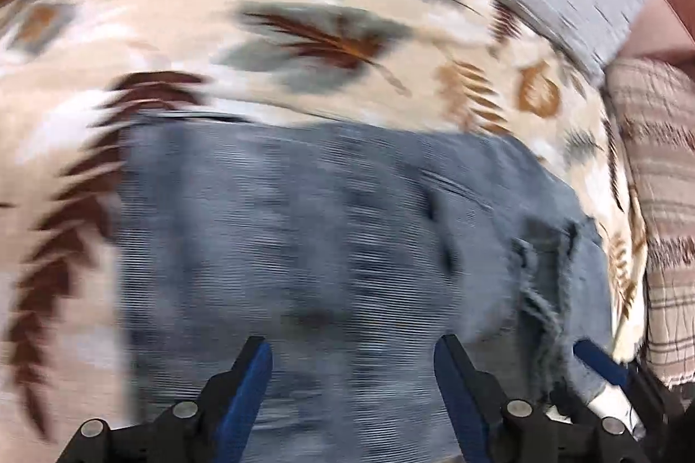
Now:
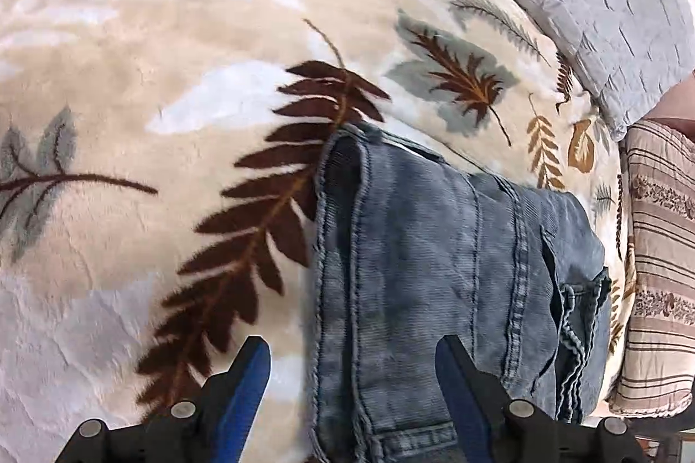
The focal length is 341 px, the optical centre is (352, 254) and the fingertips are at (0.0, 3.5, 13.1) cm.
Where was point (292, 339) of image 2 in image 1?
[106, 309]
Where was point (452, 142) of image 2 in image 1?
[294, 103]
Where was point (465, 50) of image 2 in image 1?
[327, 14]
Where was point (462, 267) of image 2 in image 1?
[263, 221]
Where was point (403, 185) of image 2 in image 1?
[173, 152]
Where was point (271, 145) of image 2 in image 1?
[91, 152]
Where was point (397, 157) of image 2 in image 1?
[173, 130]
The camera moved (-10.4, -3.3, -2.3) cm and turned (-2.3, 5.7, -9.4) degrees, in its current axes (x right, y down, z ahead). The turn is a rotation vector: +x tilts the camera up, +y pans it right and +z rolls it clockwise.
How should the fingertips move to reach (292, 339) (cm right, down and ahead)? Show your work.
Match in image 1: (106, 309)
Lens distortion: too large to triangulate
Depth by eye: about 14.0 cm
Right of the camera = (x - centre x) * depth / focal length = (292 - 352) * 14.0 / 341 = -2.5 cm
Down from the camera = (y - centre y) * depth / focal length = (339 - 254) * 14.0 / 341 = 3.5 cm
From the fingertips = (right, down, depth) - fingertips = (-2.5, 3.5, 14.0) - (0.0, 3.5, 13.1) = (-2.5, 0.0, 0.9) cm
If I closed now, would that point be between the fingertips? maybe
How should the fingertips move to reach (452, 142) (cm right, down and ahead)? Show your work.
Match in image 1: (294, 103)
Lens distortion: small
With the camera's turn undone = (294, 103) rotated by (2.3, -5.7, 9.4) degrees = (285, 73)
Disparity in x = 285 - 452 = -167 px
Pixels from centre = 285 - 352 = -67 px
Depth = (focal length * move right - pixels from centre * move ahead) / disparity = (341 * (-10.4) - (-67) * (-2.3)) / (-167) = (-3546.4 - 154.1) / (-167) = -3700.5 / (-167) = 22.2 cm
Right of the camera: about 6.9 cm
Down from the camera: about -7.8 cm
From the fingertips = (right, down, depth) - fingertips = (6.9, -7.8, 22.2) - (0.0, 3.5, 13.1) = (6.9, -11.3, 9.1) cm
If I closed now, would that point be between the fingertips? no
